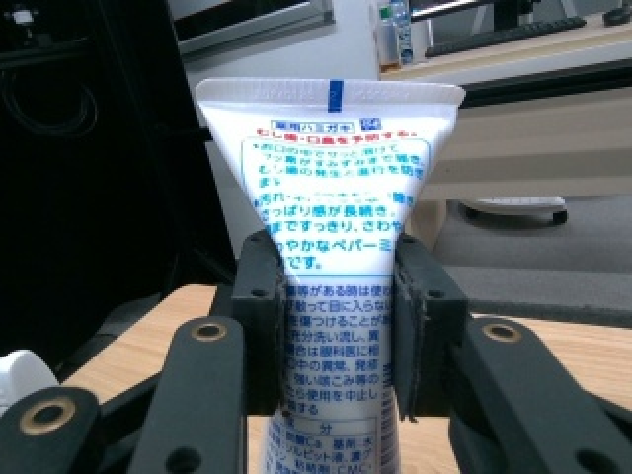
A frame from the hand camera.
Q1. Let me know whether the toothbrush at (6, 380) is farther from the camera than 7 in.
A1. No

Q2. What distance separates the tube at (332, 257) from the camera? I need it in inches. Answer in a sentence.
A2. Seen from the camera, the tube at (332, 257) lies at a depth of 3.5 in.

Q3. Give me the depth of the spot at (10, 340). I need it in inches. Answer in a sentence.
A3. Measured from the camera, the spot at (10, 340) is 40.5 in away.

